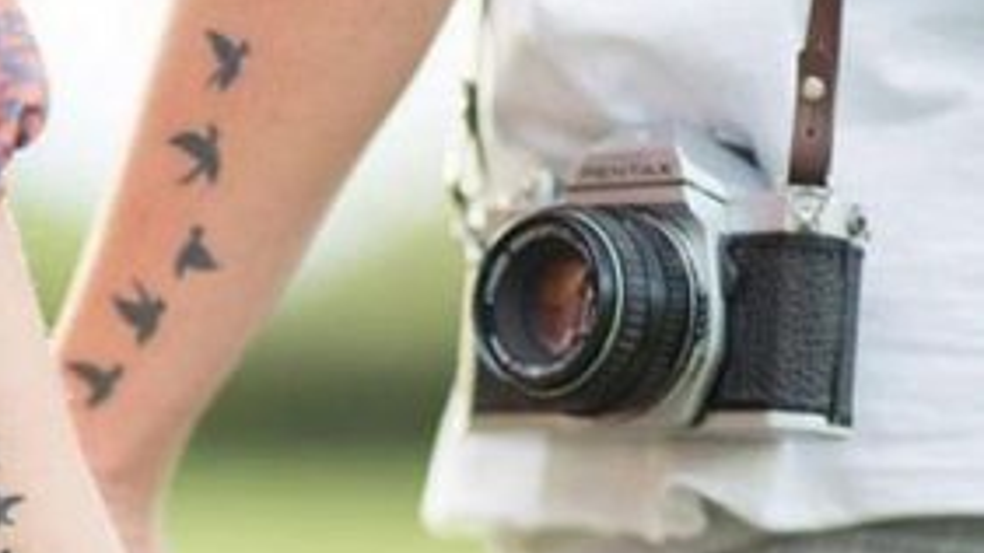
[request] Quick one: depth of the camera body, in m?
[reply] 1.77
[request] Straight-line distance, the camera body at <667, 299> to the spot at pixel <768, 425>, in m?
[reply] 0.05
[request] how far is the camera lens at <586, 309> from the spot at pixel <495, 439> in real life
[m]
[reply] 0.09
[request] Tell me the distance from the viewpoint to the camera lens. [m]
[reply] 1.77
